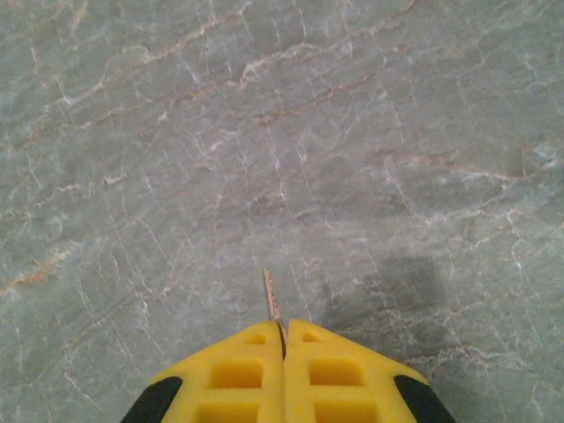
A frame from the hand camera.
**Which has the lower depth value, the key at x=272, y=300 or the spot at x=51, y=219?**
The key at x=272, y=300.

